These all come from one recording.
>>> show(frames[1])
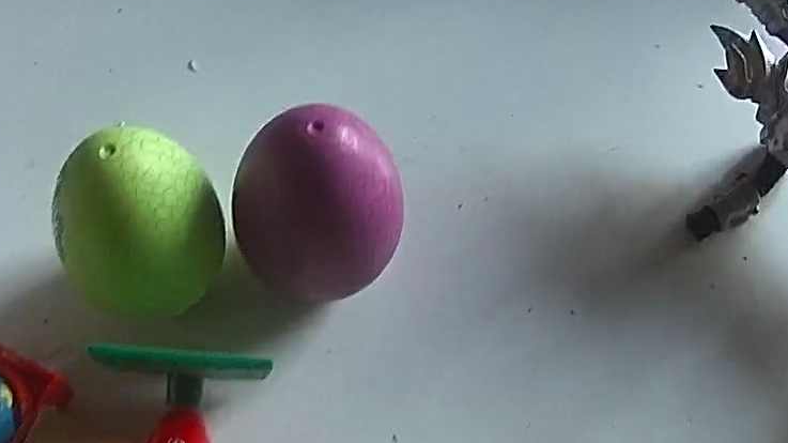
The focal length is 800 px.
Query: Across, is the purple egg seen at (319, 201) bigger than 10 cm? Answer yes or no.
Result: no
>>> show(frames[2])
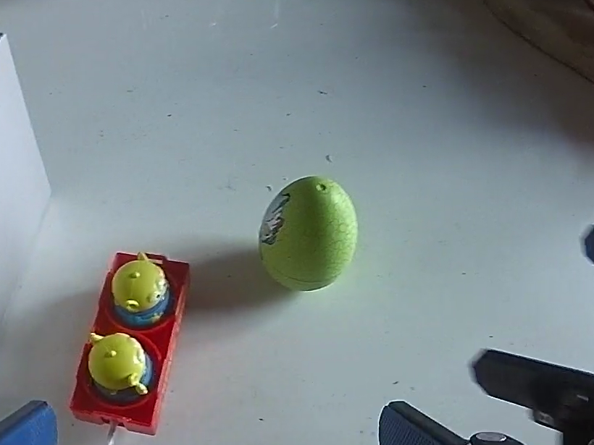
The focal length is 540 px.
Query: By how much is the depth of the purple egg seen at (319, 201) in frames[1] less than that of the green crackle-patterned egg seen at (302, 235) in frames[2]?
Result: 5.0 cm
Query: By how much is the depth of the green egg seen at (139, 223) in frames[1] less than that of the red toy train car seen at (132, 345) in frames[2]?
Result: 3.3 cm
